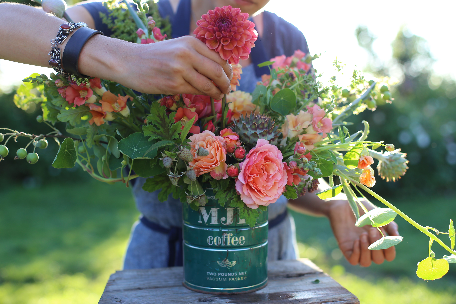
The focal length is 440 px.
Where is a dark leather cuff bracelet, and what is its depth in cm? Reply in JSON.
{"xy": [76, 50], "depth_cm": 58.3}
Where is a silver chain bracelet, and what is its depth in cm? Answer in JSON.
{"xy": [60, 40], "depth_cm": 58.9}
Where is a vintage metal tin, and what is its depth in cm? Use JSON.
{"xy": [224, 250], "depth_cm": 65.8}
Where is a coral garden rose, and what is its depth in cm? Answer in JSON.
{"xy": [261, 176], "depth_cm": 58.9}
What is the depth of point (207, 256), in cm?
66.5
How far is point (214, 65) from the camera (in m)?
0.573
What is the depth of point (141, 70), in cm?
57.2
